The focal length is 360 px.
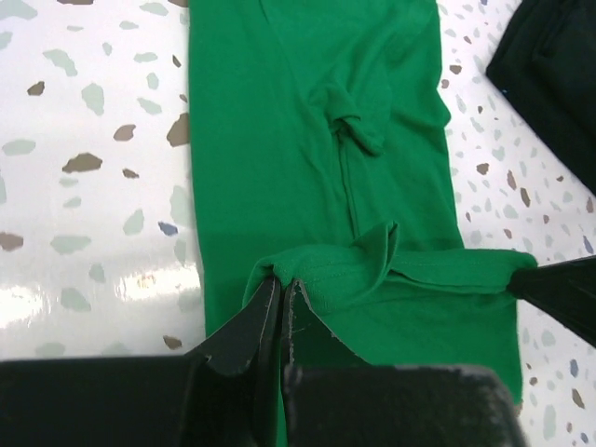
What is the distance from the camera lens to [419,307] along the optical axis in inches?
9.38

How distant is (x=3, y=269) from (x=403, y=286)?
0.212 metres

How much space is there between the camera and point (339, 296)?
16.8 centimetres

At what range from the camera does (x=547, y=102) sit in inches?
14.75

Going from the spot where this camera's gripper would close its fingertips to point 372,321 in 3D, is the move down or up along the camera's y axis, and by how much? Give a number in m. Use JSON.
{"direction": "down", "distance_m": 0.035}

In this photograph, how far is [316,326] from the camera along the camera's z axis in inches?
3.66

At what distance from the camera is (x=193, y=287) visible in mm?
205

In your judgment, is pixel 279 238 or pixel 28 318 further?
pixel 279 238

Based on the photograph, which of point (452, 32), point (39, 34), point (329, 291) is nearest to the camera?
point (329, 291)

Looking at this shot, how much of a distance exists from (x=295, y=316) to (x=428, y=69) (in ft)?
1.001

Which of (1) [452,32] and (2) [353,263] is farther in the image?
(1) [452,32]

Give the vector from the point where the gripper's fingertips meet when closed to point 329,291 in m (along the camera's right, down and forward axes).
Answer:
(0.020, 0.005, 0.016)

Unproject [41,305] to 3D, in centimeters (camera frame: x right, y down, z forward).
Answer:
(-12.7, 3.8, 17.3)

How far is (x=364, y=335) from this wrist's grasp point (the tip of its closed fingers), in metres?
0.096

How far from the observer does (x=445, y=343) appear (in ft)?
0.808

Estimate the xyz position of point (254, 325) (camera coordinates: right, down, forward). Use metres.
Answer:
(-0.013, 0.025, 0.093)

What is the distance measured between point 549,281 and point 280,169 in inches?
7.06

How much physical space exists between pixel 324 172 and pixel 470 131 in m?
0.187

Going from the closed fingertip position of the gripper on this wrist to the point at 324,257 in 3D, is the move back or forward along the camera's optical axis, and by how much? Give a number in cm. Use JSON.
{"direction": "forward", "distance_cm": 2.2}

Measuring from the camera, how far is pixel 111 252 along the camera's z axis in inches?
7.55

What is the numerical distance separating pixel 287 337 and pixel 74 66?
21.3 cm

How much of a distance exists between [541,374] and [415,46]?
0.309 metres

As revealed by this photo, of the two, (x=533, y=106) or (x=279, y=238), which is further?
(x=533, y=106)

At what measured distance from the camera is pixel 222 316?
0.662 feet

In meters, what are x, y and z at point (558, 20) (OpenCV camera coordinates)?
(0.279, -0.226, 0.395)

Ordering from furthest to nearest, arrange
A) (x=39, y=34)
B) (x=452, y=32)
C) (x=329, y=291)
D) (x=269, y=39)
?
1. (x=452, y=32)
2. (x=269, y=39)
3. (x=39, y=34)
4. (x=329, y=291)

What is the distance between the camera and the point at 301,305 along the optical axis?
0.108 metres
